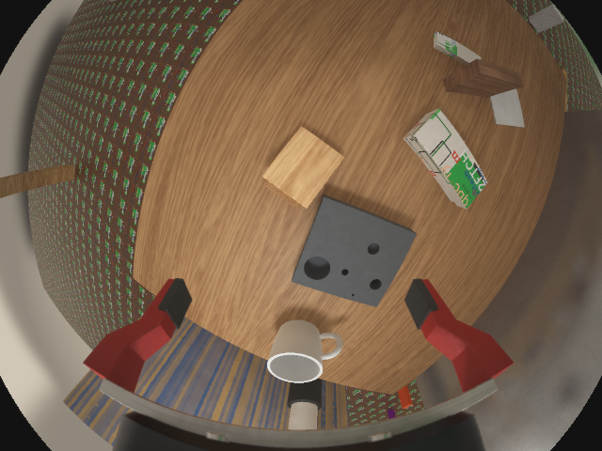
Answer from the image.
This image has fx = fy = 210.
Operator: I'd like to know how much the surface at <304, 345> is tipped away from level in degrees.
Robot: 89°
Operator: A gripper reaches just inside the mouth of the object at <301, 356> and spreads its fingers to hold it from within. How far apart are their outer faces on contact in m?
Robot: 0.076 m
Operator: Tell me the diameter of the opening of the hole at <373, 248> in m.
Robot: 0.017 m
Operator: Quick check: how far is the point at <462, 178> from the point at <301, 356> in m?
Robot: 0.383 m
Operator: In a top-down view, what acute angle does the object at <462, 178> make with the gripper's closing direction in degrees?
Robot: 43°
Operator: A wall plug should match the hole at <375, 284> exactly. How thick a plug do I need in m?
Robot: 0.018 m
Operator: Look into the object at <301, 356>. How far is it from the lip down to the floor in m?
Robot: 0.075 m
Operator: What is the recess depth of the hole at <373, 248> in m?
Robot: 0.011 m
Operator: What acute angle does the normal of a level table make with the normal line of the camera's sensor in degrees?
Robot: 16°
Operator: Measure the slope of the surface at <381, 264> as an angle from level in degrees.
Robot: 0°
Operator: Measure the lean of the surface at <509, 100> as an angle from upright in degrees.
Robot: 90°
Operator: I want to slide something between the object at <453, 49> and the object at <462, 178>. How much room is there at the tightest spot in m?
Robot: 0.126 m
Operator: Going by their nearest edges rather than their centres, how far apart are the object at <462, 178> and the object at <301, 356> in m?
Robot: 0.266 m
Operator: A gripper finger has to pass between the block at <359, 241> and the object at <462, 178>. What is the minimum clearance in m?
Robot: 0.078 m
